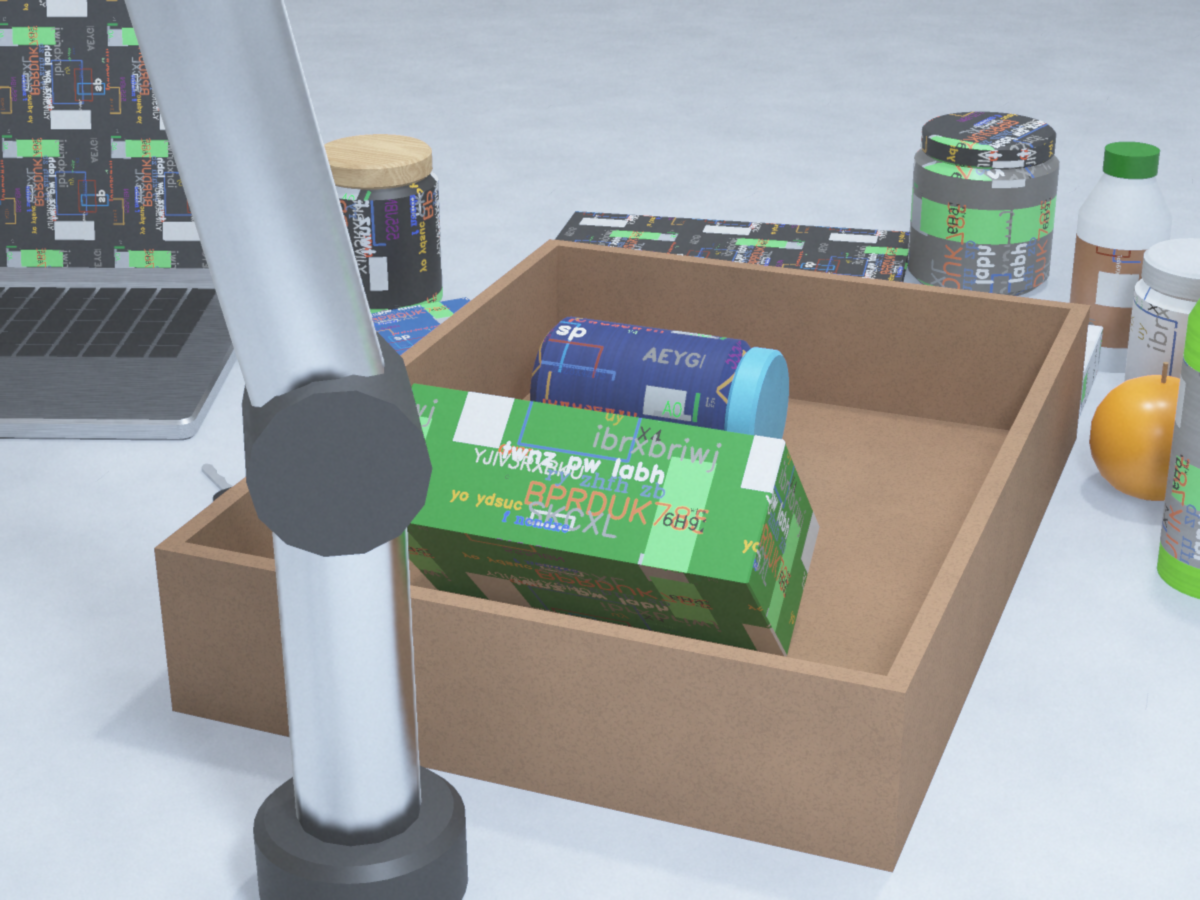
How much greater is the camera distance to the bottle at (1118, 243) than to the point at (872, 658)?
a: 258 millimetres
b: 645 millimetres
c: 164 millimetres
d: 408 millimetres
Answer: a
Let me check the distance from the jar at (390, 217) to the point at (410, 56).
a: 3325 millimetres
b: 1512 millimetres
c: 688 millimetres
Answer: c
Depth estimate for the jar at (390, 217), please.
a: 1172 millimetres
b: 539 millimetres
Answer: a
